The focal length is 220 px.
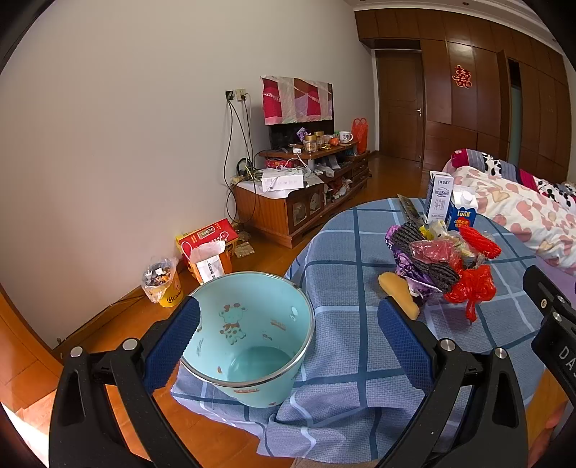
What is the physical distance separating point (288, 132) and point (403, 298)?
5.229ft

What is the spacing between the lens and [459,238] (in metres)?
0.342

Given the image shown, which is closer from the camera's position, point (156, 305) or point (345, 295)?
point (345, 295)

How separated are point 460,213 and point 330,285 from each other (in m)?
0.370

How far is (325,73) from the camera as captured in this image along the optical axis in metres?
1.982

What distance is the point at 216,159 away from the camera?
1356mm

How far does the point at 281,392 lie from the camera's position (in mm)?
305

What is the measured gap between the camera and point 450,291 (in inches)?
8.97

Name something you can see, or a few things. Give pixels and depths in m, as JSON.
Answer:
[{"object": "cluttered TV cabinet", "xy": [299, 202], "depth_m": 1.390}, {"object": "red box", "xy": [207, 239], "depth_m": 1.191}, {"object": "yellow bucket", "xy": [162, 284], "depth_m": 0.988}, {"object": "light blue bin", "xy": [252, 335], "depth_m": 0.472}]

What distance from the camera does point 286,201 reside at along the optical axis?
1.282 m

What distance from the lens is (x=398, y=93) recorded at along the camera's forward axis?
2.925 meters

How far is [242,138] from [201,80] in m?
0.536

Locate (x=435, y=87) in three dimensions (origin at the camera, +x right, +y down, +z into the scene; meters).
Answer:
(2.108, -2.142, 2.103)

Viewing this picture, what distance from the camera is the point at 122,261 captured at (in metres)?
1.017

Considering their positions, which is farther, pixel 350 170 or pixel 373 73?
pixel 373 73

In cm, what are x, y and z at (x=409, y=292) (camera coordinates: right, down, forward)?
(17.2, 7.8, 27.5)

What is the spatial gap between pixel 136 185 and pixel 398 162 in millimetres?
3789

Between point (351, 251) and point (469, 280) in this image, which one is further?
point (351, 251)
